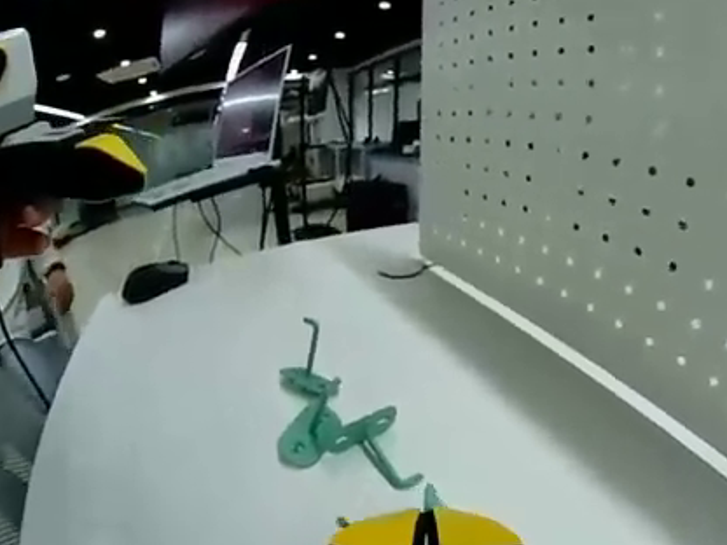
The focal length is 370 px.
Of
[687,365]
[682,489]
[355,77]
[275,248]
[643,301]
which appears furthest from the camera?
[355,77]

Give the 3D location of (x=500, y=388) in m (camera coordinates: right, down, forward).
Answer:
(0.090, 0.076, 0.224)

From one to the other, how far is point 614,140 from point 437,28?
235 millimetres

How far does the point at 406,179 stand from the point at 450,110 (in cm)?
224.3

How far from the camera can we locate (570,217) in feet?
0.745

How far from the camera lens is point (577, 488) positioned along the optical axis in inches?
5.52

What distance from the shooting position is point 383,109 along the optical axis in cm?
531.9

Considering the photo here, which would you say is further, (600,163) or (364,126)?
(364,126)

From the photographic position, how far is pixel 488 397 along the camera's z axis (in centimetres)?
21.7

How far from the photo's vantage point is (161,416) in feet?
0.716

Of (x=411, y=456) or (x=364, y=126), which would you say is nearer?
(x=411, y=456)

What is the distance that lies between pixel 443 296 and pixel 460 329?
65mm

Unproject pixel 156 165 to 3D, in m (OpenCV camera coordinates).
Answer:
(-3.259, -1.787, 4.970)

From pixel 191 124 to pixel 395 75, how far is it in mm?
3191

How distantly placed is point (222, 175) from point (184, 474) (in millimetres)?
594

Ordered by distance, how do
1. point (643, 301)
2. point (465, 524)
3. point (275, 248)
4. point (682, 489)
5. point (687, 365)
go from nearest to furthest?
1. point (465, 524)
2. point (682, 489)
3. point (687, 365)
4. point (643, 301)
5. point (275, 248)

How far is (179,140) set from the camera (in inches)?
199.66

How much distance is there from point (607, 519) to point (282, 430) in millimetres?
188

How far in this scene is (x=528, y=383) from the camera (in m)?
0.225

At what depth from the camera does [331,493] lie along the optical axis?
15.9 centimetres

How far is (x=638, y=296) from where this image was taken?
18.2cm

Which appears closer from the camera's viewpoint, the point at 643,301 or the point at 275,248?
the point at 643,301

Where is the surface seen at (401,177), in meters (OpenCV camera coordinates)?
(0.248, -0.683, 2.568)
